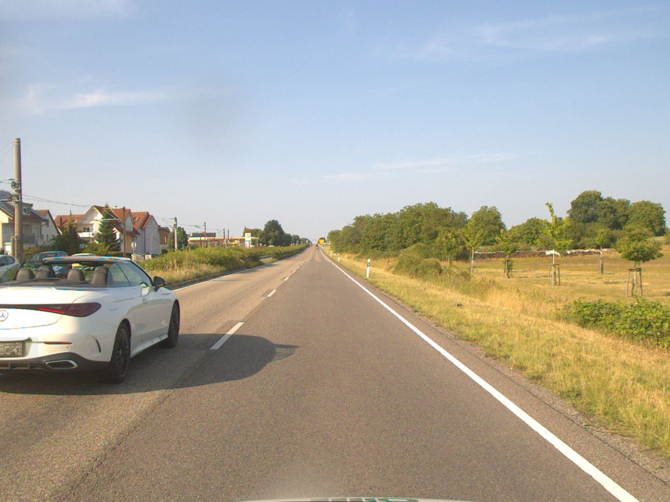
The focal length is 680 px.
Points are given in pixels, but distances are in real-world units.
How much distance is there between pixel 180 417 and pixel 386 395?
2.26m

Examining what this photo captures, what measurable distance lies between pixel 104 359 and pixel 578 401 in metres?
5.03

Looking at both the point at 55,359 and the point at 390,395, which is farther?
the point at 390,395

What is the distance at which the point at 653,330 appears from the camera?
45.8 ft

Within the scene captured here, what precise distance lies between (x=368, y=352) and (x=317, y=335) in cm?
211

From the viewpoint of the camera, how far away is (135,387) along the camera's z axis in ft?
24.7

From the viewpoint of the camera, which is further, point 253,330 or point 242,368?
point 253,330

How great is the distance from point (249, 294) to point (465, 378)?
623 inches

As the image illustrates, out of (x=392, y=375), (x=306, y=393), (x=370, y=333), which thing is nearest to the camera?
(x=306, y=393)

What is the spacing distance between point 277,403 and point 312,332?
5814mm

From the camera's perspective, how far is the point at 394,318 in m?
15.4

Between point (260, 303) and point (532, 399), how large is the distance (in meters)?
13.1

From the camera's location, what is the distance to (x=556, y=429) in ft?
19.7

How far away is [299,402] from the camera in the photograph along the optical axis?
692 centimetres

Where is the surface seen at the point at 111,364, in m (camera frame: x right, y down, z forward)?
(-2.46, 1.19, 7.42)

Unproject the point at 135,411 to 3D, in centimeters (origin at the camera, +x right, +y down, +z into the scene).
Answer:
(-190, 146, 644)

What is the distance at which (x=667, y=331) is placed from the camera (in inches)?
524

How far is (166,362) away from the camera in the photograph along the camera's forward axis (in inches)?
364

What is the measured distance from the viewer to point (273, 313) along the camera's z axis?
1673 cm

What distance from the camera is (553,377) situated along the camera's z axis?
28.0 feet

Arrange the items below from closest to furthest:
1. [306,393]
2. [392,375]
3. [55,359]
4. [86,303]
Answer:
[55,359] < [86,303] < [306,393] < [392,375]

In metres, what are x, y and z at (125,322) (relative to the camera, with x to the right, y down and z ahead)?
(-2.41, 0.79, 7.77)

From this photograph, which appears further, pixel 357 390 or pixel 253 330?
pixel 253 330
